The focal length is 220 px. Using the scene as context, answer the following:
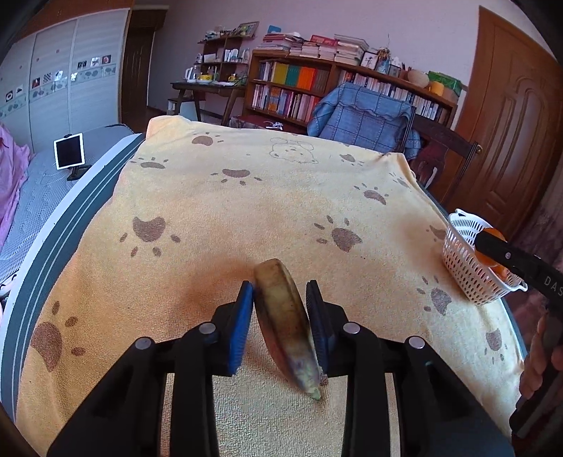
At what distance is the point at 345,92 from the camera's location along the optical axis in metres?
1.038

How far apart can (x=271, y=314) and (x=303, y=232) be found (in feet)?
0.543

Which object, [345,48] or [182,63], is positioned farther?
[182,63]

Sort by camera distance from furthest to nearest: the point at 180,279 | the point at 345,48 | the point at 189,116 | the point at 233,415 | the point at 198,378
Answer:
the point at 189,116 → the point at 345,48 → the point at 180,279 → the point at 233,415 → the point at 198,378

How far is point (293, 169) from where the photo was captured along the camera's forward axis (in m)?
0.373

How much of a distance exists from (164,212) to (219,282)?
0.377ft

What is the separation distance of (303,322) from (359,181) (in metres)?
0.355

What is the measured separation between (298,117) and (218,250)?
63.69 inches

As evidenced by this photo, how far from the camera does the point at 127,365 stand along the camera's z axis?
5.2 cm

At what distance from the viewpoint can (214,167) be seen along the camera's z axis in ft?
1.056

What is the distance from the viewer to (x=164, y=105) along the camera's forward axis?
3270mm

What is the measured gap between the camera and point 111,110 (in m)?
2.059

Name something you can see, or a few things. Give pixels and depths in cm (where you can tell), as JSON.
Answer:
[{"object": "basket", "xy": [463, 260], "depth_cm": 22.0}, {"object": "blue-covered chair", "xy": [364, 118], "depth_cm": 104.1}, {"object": "tablet", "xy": [69, 151]}, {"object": "yellow paw-print towel", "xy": [247, 196], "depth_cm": 27.9}]

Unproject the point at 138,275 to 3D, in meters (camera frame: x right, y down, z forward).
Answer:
(-0.132, 0.043, 0.166)

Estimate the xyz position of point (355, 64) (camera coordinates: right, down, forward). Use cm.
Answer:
(46.8, -104.2, 103.9)

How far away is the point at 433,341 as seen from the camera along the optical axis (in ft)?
0.567

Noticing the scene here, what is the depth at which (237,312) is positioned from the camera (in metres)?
0.091

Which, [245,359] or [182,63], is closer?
[245,359]
